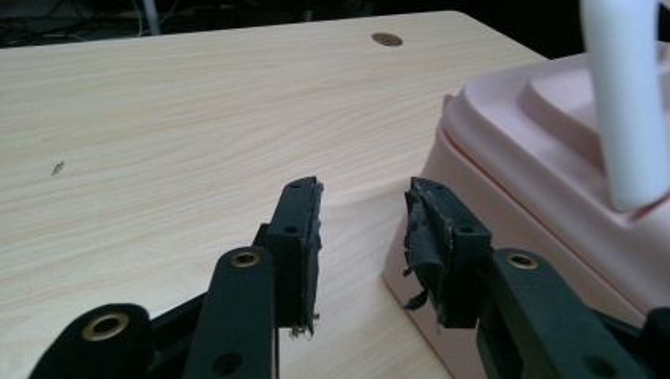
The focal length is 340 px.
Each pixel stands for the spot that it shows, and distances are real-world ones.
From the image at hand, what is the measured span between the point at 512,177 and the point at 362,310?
0.137m

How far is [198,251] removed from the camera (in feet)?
0.776

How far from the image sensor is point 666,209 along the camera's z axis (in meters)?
0.096

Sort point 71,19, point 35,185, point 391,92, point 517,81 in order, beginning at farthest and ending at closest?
point 71,19 → point 391,92 → point 35,185 → point 517,81

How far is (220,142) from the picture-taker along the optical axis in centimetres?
31.5

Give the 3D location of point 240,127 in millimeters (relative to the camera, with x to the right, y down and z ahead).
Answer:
(-92, -61, 336)

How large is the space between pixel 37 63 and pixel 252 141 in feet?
0.837

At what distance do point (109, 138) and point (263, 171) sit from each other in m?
0.139

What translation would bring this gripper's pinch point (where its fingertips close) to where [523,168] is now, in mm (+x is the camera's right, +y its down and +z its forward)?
(59, -10, 12)

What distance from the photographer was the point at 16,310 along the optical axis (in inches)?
7.67

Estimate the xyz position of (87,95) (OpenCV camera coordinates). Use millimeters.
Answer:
(-245, -93, 337)

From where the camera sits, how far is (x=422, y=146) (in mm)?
358

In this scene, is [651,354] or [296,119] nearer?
[651,354]

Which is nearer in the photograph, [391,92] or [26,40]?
[391,92]

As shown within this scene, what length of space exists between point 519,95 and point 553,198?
0.175ft

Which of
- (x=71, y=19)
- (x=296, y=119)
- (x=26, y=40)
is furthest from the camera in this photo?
(x=71, y=19)

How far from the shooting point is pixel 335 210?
27.9cm

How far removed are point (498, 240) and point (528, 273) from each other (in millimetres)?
78

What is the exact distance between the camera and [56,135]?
0.293m

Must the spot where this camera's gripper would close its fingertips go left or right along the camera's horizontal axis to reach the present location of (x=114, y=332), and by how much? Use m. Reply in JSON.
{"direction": "left", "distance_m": 0.046}

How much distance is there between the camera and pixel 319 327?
8.35 inches

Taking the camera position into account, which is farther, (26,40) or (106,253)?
(26,40)

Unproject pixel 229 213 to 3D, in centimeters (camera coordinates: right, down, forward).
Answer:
(-8.0, 1.9, 26.2)

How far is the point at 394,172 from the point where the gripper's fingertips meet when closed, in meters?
0.216

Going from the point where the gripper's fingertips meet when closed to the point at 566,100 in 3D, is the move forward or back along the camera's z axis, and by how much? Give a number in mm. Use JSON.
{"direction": "forward", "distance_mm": 22}

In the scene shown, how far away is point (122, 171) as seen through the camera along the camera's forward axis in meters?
0.276

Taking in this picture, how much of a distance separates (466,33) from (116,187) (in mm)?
597
